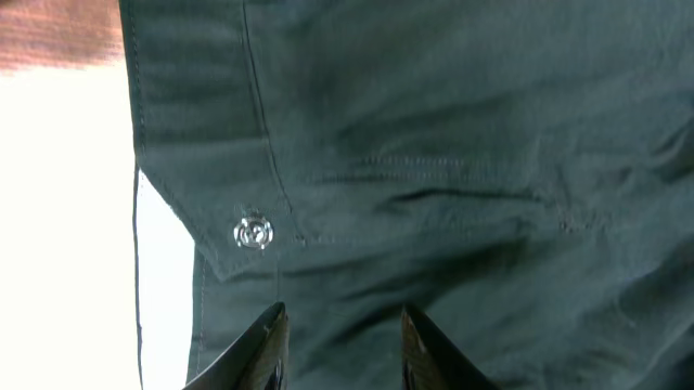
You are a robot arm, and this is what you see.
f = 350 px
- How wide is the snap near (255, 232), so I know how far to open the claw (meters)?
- 0.018 m
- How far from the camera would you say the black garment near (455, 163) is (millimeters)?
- 183 mm
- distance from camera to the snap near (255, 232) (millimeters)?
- 161 mm
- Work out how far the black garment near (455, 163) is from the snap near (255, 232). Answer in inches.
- 4.2 in
